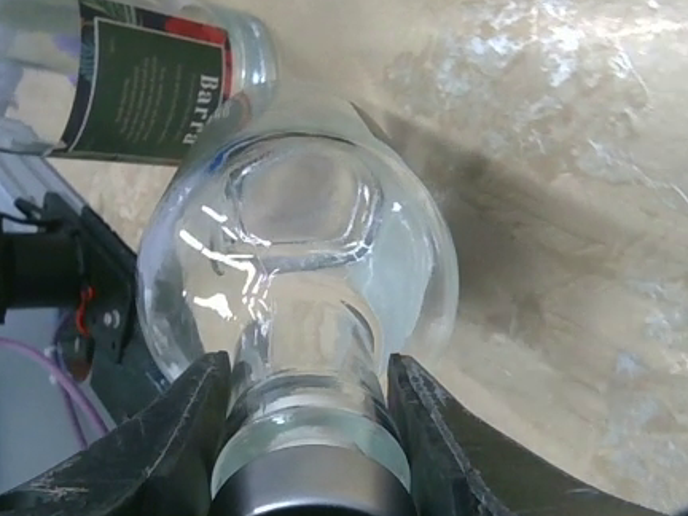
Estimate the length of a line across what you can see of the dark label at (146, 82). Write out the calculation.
True size ≈ 7.4 cm
Endpoints: (132, 162), (160, 13)
Size in the image = √((160 − 132)² + (162 − 13)²) = 152 px
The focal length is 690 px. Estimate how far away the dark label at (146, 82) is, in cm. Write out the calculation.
Distance from the camera = focal length × true size ÷ size in the image = 690 × 7.4 ÷ 152 = 33.6 cm
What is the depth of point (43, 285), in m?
0.54
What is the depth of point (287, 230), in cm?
17.4
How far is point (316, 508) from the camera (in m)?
0.09
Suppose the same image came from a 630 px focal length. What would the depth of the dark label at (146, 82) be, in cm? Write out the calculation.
Distance from the camera = focal length × true size ÷ size in the image = 630 × 7.4 ÷ 152 = 30.7 cm
